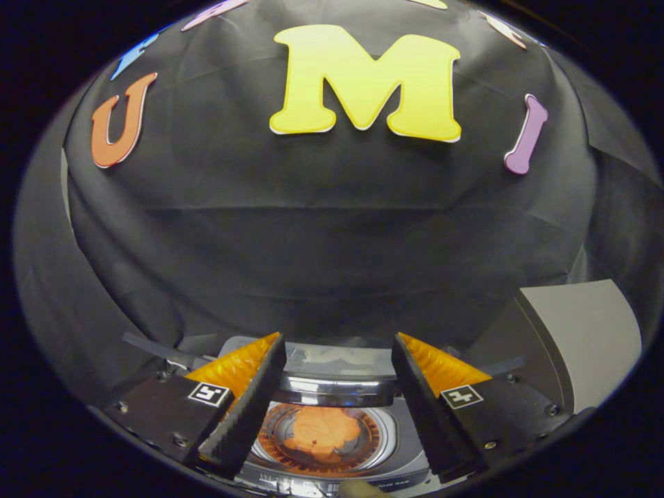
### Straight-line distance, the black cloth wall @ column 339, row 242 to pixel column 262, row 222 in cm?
Roughly 18.2 centimetres.

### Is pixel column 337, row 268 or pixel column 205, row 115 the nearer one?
Pixel column 205, row 115.

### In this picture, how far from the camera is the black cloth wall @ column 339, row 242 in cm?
Roughly 51.2 centimetres.

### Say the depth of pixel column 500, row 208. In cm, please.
Roughly 45.6 centimetres.

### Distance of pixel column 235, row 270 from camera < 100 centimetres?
Yes.

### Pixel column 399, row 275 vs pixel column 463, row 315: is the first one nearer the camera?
Yes.

